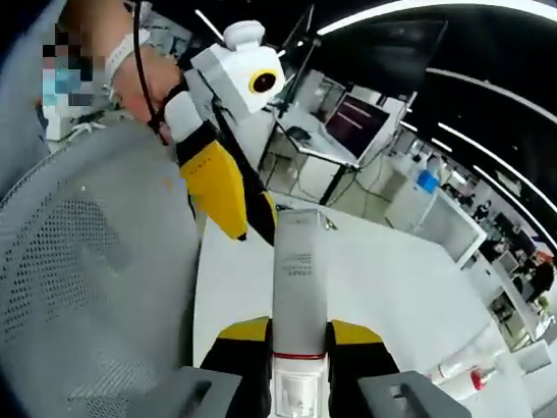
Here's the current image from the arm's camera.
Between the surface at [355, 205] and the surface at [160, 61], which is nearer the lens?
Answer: surface at [160, 61]
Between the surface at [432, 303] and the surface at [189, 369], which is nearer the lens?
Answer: surface at [189, 369]
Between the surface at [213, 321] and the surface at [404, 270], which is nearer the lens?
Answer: surface at [213, 321]
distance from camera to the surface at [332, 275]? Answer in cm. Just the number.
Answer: 41.4
